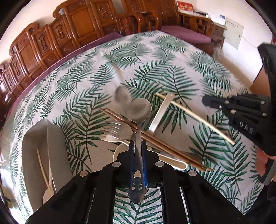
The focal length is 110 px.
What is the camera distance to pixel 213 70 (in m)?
0.24

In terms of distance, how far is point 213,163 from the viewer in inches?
5.20

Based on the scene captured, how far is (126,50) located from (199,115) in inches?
12.89

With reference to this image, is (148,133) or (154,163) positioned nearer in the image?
(154,163)

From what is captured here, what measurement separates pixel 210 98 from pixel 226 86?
0.533 feet

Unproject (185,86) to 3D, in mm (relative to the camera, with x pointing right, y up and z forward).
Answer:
(106, 69, 216)

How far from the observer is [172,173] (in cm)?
6.6

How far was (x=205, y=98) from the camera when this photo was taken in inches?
5.71

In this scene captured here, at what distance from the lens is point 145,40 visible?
370 mm

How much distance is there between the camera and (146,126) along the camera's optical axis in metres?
0.18

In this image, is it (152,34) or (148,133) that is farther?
(152,34)

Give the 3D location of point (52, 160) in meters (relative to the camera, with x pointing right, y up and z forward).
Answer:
(-0.133, -0.067, 0.114)

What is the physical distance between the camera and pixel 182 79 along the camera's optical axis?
228 millimetres

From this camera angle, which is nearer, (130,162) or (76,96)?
(130,162)

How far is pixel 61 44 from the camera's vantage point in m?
0.66

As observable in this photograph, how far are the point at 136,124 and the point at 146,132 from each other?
0.02m

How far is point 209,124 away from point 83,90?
0.999 ft

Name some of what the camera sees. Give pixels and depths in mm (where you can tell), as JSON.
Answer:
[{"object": "white ceramic soup spoon", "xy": [162, 110], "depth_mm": 167}, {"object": "shiny stainless-steel spoon", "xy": [140, 110], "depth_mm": 167}, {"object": "grey open tray", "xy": [34, 137]}, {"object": "steel fork", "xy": [119, 129], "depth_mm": 156}]
